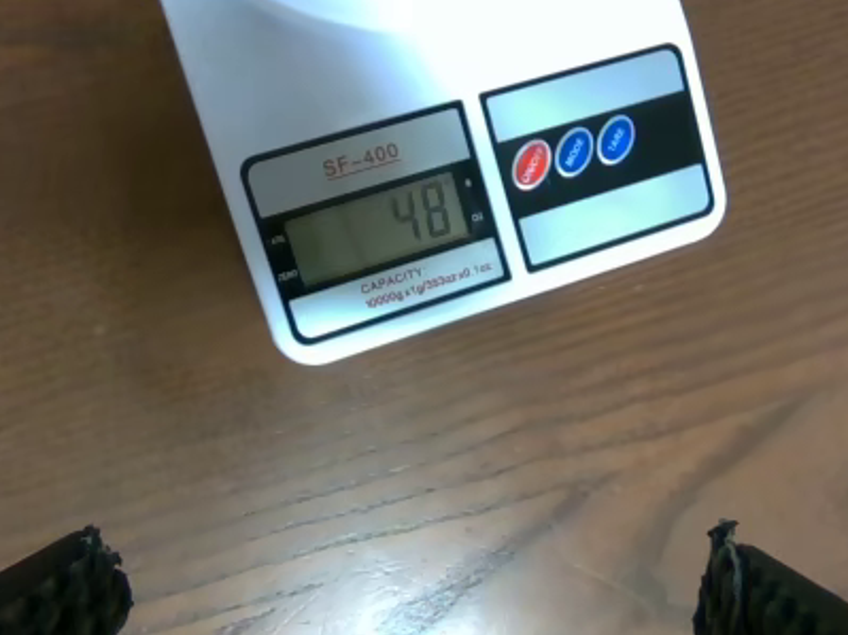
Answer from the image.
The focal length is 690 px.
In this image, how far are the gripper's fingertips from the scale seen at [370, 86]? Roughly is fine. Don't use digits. One hundred forty-eight millimetres.
